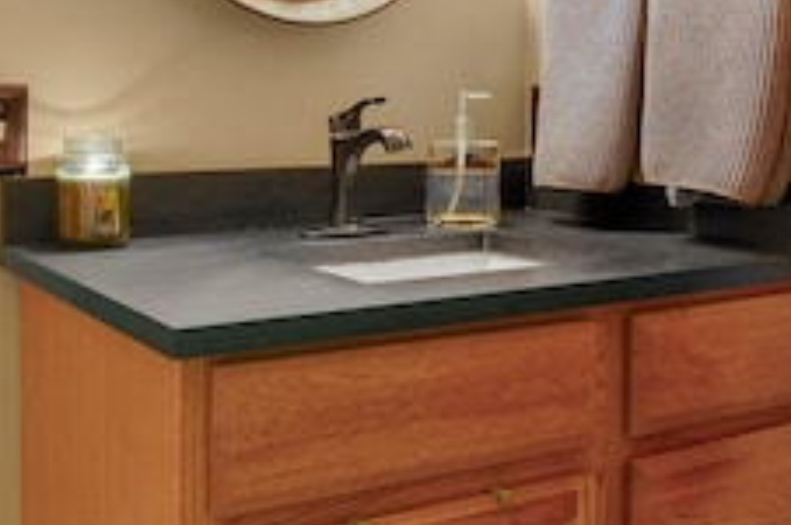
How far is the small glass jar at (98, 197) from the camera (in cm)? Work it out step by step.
Edge pixels: (93, 134), (93, 246)
Actual size ≈ 15.1 cm
Size in the image = 246 - 134 = 112 px
Focal length ≈ 1060 px
Depth = focal length × actual size / size in the image = 1060 × 15.1 / 112 = 142.9 cm
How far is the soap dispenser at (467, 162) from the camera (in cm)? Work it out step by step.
Edge pixels: (464, 90), (462, 232)
Actual size ≈ 21.8 cm
Size in the image = √((464 - 462)² + (232 - 90)²) = 142 px
Depth = focal length × actual size / size in the image = 1060 × 21.8 / 142 = 162.7 cm
